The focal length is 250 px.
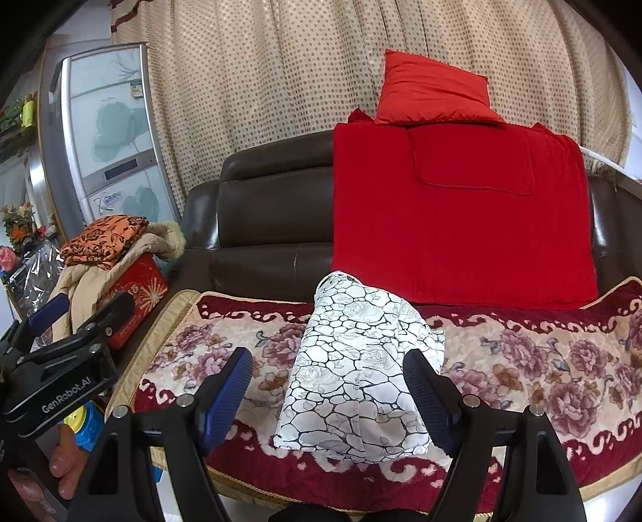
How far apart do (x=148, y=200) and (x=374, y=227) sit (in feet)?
3.48

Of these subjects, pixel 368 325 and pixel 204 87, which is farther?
pixel 204 87

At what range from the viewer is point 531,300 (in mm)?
502

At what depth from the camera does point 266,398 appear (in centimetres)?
43.6

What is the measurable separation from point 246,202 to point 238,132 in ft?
1.24

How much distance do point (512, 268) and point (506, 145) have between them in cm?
37.7

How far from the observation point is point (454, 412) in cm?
6.7

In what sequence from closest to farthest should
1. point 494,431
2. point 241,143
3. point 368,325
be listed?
1. point 494,431
2. point 368,325
3. point 241,143

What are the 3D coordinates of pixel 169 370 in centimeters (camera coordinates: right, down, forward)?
(-41.7, 23.4, 53.1)

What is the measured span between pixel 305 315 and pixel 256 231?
36.6 centimetres

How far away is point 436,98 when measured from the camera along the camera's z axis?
558mm

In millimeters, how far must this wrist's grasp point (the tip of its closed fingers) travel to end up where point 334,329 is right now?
323

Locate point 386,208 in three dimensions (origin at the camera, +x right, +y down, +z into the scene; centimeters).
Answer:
(16.9, -20.3, 63.7)

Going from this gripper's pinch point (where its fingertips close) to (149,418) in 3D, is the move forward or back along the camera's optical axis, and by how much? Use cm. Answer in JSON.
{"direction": "back", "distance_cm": 6.9}

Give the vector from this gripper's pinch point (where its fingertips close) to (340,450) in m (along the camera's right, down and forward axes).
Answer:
(0.019, 0.181, 0.135)

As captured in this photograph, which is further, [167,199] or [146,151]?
[167,199]

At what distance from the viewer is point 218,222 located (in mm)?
881

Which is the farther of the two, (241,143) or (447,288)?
(241,143)

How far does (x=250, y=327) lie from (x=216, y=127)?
896 millimetres

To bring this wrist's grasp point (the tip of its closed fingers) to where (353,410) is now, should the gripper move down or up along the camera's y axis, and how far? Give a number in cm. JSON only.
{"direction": "down", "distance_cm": 13.3}

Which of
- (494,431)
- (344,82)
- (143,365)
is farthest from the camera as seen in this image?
(344,82)

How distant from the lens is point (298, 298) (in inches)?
28.47

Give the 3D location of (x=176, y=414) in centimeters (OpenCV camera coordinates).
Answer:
(-5.2, 4.6, 6.5)

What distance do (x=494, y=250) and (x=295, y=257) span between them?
1.898 ft

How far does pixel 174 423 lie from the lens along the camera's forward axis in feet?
0.20

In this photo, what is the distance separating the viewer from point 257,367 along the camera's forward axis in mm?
512

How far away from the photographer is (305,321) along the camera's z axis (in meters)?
0.62
